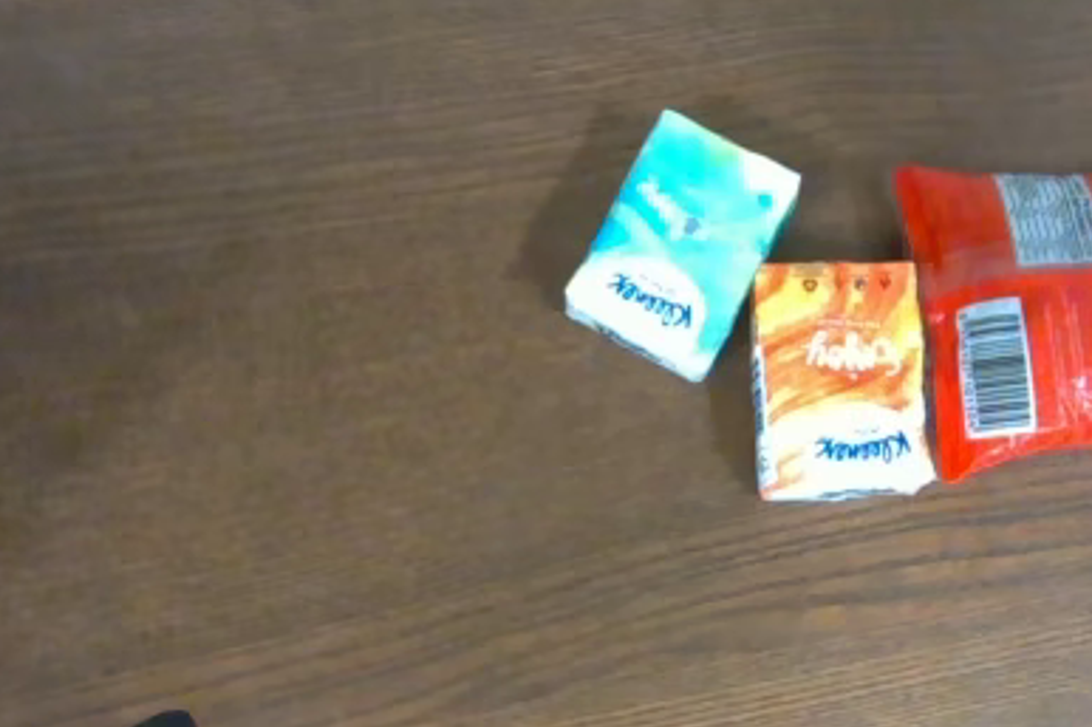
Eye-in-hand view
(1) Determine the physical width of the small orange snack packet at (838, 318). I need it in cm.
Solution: 5.4 centimeters.
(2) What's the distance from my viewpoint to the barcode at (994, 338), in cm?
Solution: 29.3 centimeters.
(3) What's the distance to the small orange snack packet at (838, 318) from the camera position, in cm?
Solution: 29.5 centimeters.
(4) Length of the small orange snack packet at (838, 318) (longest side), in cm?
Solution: 7.6 centimeters.
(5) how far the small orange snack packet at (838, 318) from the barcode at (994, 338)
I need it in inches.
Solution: 2.0 inches.
